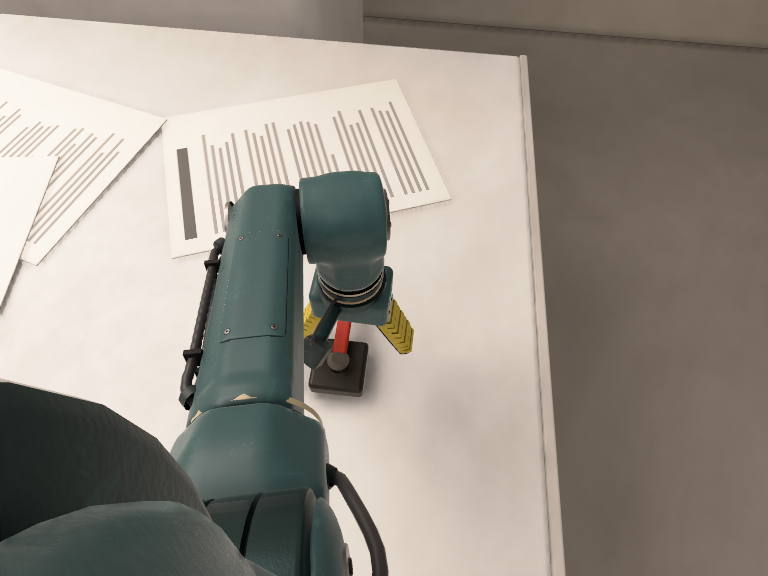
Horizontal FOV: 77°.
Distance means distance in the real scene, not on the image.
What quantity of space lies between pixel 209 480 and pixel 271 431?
0.030 meters

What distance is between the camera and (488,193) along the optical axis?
803 millimetres

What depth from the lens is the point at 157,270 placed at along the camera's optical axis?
2.341 ft

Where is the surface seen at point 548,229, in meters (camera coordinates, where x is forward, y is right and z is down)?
(1.699, 0.583, -0.207)

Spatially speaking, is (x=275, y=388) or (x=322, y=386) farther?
(x=322, y=386)

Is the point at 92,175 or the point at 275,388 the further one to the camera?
the point at 92,175

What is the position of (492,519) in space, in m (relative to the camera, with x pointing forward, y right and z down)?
(0.552, 0.125, 0.267)

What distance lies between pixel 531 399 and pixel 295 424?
0.476 meters

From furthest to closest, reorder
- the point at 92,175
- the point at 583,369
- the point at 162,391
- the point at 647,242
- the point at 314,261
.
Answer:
the point at 647,242 → the point at 583,369 → the point at 92,175 → the point at 162,391 → the point at 314,261

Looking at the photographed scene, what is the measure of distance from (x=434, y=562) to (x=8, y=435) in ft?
1.945

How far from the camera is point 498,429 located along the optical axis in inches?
23.79

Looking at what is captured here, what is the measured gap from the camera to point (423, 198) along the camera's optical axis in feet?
2.593

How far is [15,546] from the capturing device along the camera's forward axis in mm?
17

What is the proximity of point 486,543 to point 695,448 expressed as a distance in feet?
3.583

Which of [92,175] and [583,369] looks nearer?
[92,175]

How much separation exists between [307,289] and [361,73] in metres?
0.504

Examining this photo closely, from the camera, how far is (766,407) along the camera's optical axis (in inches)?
54.58

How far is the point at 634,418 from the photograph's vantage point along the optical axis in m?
1.363

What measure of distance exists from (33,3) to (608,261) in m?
1.763

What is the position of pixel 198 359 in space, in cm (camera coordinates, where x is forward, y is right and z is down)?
(27.2, -10.5, 4.1)

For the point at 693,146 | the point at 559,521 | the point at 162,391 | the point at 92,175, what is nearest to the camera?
the point at 559,521

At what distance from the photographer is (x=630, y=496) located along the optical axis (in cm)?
125.8

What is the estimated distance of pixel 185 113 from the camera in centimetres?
88.7
